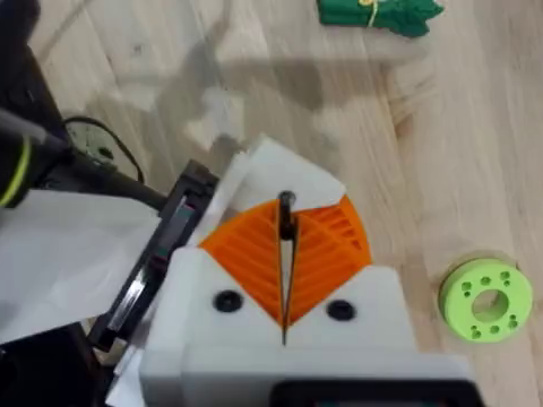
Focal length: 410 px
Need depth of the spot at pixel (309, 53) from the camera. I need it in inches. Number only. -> 14.4
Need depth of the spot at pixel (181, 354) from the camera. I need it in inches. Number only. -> 4.6
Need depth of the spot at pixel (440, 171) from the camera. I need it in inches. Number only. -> 15.6
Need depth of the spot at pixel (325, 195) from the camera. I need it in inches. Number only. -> 8.9
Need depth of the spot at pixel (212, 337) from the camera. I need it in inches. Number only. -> 4.9
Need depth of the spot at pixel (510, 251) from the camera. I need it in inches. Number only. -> 16.6
